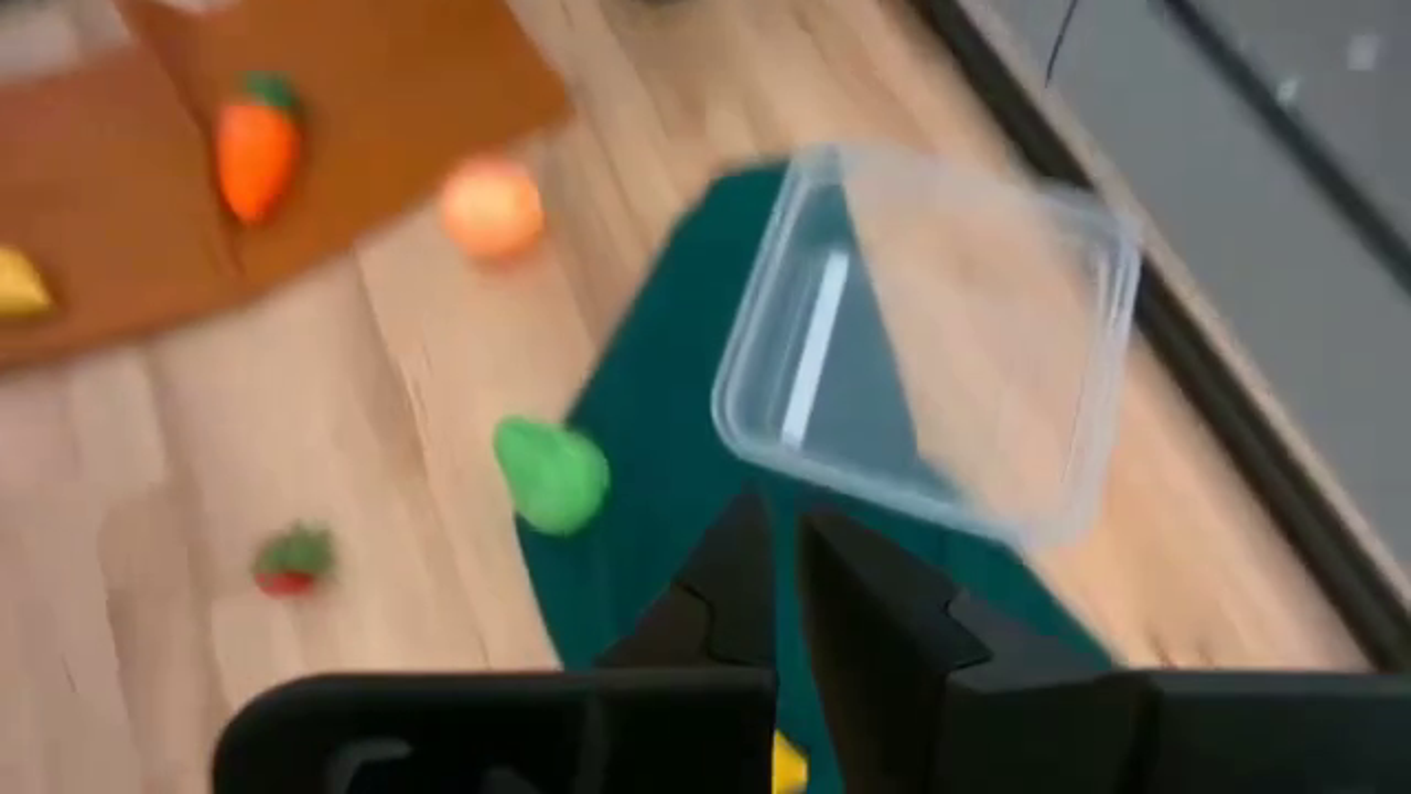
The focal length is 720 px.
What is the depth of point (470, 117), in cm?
45.7
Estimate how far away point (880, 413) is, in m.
0.387
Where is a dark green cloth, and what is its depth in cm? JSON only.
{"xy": [600, 574], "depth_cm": 35.9}
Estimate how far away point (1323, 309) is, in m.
1.321
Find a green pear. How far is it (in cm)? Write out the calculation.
Position in the image: (552, 459)
Endpoints: (498, 462), (605, 497)
Apparent size = √((605 − 498)² + (497 − 462)²) = 113 px
Physical size ≈ 5.4 cm
Depth = focal length × physical size / apparent size = 720 × 5.4 / 113 = 34.4 cm
